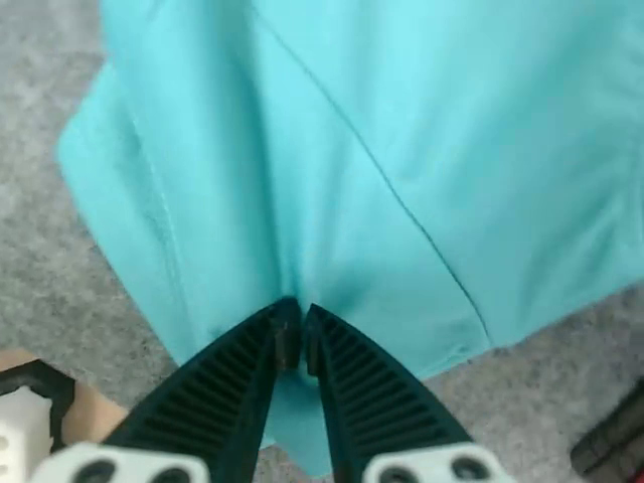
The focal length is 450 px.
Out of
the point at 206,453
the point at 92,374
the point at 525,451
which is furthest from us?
the point at 525,451

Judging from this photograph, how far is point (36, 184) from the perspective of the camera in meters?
0.121

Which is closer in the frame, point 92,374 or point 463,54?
point 463,54

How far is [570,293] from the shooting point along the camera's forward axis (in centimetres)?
14.7

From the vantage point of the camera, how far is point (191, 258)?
127 mm

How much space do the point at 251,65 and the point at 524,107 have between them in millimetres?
73

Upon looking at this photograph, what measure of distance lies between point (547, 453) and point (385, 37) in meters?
0.161

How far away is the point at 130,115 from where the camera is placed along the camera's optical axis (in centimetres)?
11.7

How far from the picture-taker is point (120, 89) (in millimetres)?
115

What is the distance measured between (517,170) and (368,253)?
47 millimetres

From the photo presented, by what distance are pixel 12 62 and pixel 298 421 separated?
12.5 cm

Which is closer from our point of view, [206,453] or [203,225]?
[206,453]

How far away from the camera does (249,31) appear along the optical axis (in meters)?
0.113

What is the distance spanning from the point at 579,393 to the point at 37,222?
18.5 centimetres

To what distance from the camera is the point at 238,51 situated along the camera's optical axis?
0.113 m

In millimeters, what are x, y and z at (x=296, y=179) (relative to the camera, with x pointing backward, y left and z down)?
(-122, 9, -17)

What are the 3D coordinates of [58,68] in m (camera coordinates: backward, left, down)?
(-0.112, 0.067, -0.043)

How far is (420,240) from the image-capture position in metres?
0.131

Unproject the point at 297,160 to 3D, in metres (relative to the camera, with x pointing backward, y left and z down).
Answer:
(-0.120, 0.009, -0.022)

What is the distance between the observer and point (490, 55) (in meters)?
0.120

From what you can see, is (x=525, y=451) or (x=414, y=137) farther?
(x=525, y=451)

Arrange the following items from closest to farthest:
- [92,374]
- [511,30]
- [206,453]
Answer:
1. [206,453]
2. [511,30]
3. [92,374]

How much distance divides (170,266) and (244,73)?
0.058 m
